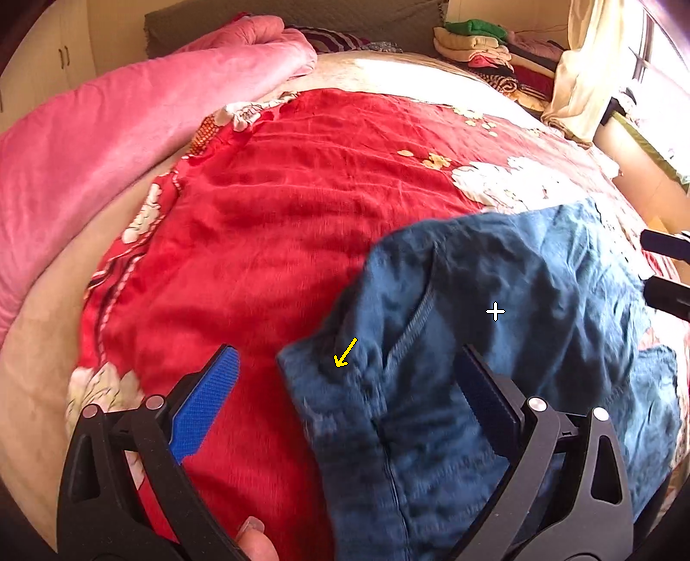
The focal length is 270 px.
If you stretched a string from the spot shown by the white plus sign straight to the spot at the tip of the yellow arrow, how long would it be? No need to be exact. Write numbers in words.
Ten centimetres
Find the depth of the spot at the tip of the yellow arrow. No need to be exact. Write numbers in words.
Thirteen centimetres
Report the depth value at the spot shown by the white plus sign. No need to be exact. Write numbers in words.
Fourteen centimetres
